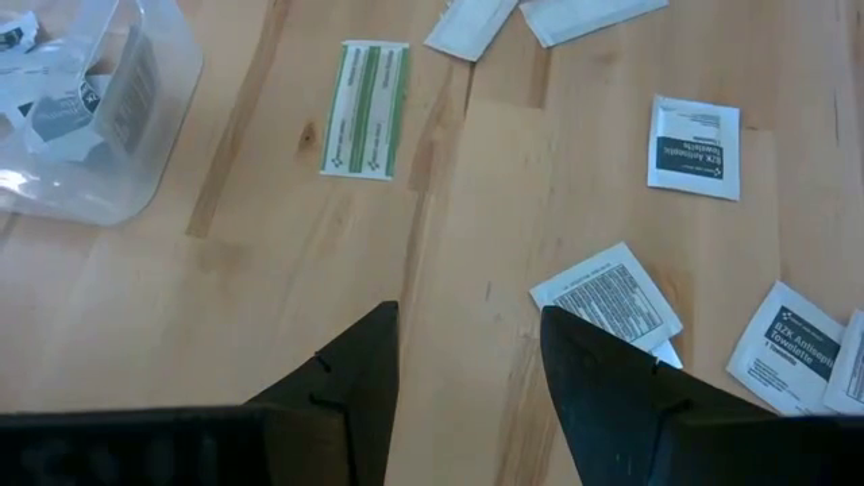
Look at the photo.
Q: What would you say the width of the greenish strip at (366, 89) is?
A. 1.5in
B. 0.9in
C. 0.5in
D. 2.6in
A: A
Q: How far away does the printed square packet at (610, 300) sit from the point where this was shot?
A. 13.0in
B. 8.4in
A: B
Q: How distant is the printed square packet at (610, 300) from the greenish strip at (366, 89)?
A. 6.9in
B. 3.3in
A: A
